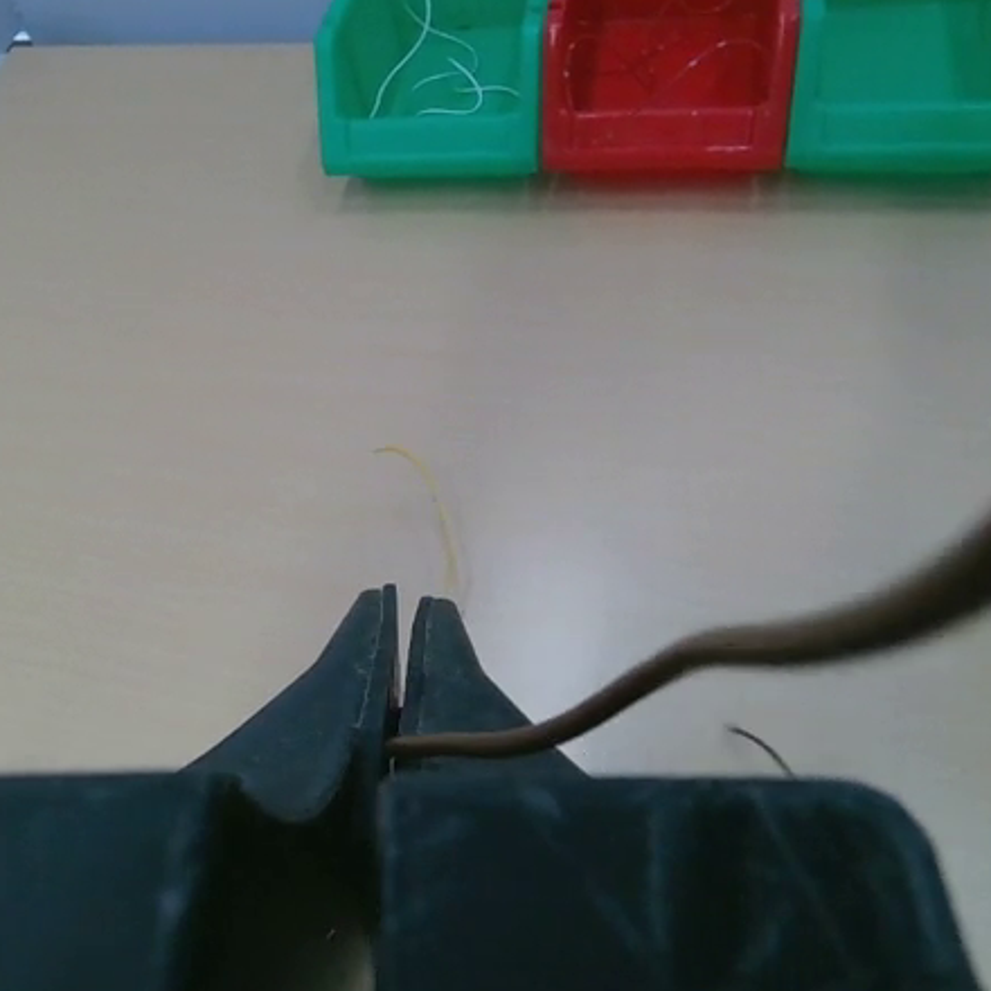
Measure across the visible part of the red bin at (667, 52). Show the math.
Physical size ≈ 11.9 cm
Opposite edges: (543, 67), (793, 67)
Size in the image = 793 - 543 = 250 px
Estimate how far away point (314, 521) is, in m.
0.40
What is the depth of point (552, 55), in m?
0.43
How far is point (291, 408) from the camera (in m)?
0.43
